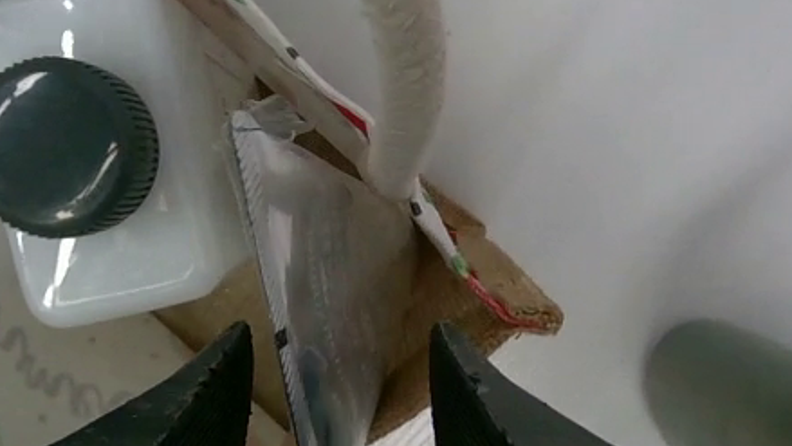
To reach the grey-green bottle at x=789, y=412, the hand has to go right.
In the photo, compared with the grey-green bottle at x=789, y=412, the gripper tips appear higher.
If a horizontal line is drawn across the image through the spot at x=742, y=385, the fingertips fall above it.
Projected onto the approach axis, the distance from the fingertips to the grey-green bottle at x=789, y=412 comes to 1.9cm.
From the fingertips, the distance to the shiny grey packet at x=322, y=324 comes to 1.2cm.
